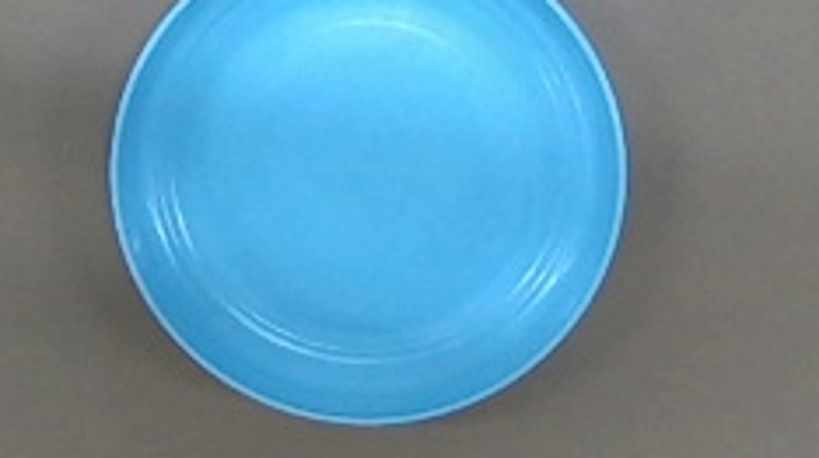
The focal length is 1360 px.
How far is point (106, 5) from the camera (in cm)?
53.6
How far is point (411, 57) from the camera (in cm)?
53.5
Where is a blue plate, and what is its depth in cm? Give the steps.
Position in the image: (365, 131)
Edge pixels: (113, 173), (624, 173)
Size in pixels = 624 - 113 = 511 px
Physical size ≈ 19.7 cm
Depth = focal length × physical size / size in pixels = 1360 × 19.7 / 511 = 52.4 cm
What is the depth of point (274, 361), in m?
0.539
